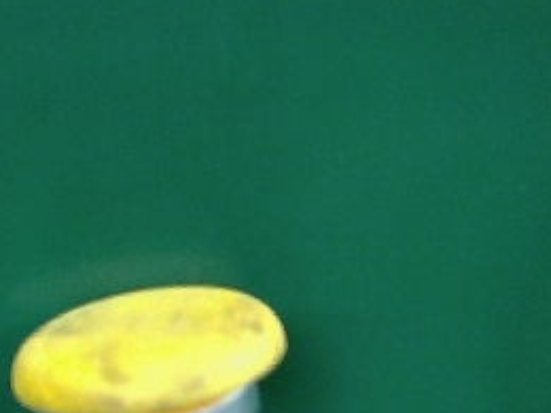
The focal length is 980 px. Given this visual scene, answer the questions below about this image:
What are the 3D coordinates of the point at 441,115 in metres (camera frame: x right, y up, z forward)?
(0.025, 0.014, 0.153)

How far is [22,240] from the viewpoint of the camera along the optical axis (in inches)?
5.66

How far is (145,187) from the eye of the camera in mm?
146

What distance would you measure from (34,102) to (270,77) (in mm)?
35

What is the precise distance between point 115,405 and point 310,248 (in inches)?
1.59

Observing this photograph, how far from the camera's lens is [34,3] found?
140 mm

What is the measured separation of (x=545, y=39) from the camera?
0.155m

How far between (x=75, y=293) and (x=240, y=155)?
0.107 ft

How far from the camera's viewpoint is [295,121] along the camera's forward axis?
5.88 inches

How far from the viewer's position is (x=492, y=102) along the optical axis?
15.4 centimetres

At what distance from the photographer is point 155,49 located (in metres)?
0.144

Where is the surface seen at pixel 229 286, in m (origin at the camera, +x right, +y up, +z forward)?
(-0.007, -0.012, 0.151)

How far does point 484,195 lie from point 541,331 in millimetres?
24

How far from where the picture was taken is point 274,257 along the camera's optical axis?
152 mm

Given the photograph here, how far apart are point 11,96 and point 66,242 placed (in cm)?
2.3

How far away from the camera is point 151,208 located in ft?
0.482

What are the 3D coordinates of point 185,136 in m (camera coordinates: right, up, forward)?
(-0.013, 0.010, 0.146)
